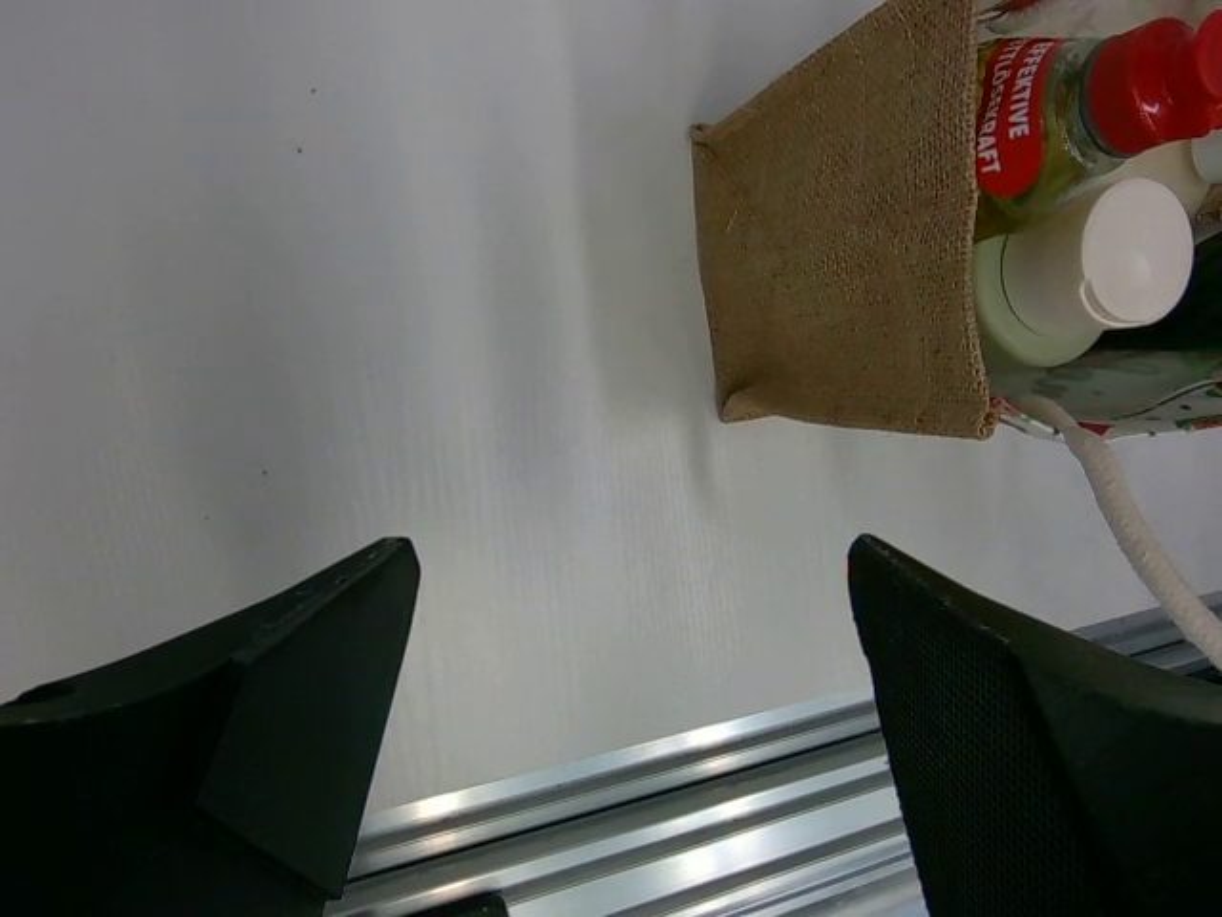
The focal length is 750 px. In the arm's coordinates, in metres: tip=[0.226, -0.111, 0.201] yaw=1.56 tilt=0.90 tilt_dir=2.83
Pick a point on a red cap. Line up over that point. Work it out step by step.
Red cap: at (1156, 75)
Spot straight below the gripper: (483, 496)
Error right in the image ≈ 0.131 m
Error up in the image ≈ 0.110 m
Image right, in the arm's axes = (cos(yaw), sin(yaw)) = (cos(1.56), sin(1.56)) = (0.011, 1.000)
Image up, in the arm's axes = (-sin(yaw), cos(yaw)) = (-1.000, 0.011)
Move = error right × image right + error up × image up = 0.131 × (0.011, 1.000) + 0.110 × (-1.000, 0.011) = (-0.109, 0.132) m
Target = tip + move = (0.226, -0.111) + (-0.109, 0.132) = (0.117, 0.021) m
Length of the move = √((-0.109)² + 0.132²) = 0.171 m
Lined up before the move (within 0.02 m)? 0.171 ≥ 0.02, so no
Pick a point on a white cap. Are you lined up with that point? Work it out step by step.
White cap: at (1104, 266)
Spot straight below the gripper: (483, 496)
Error right in the image ≈ 0.172 m
Error up in the image ≈ 0.078 m
Image right, in the arm's axes = (cos(yaw), sin(yaw)) = (cos(1.56), sin(1.56)) = (0.011, 1.000)
Image up, in the arm's axes = (-sin(yaw), cos(yaw)) = (-1.000, 0.011)
Move = error right × image right + error up × image up = 0.172 × (0.011, 1.000) + 0.078 × (-1.000, 0.011) = (-0.076, 0.173) m
Target = tip + move = (0.226, -0.111) + (-0.076, 0.173) = (0.150, 0.062) m
Length of the move = √((-0.076)² + 0.173²) = 0.189 m
Lined up (within 0.02 m)? 0.189 ≥ 0.02, so no
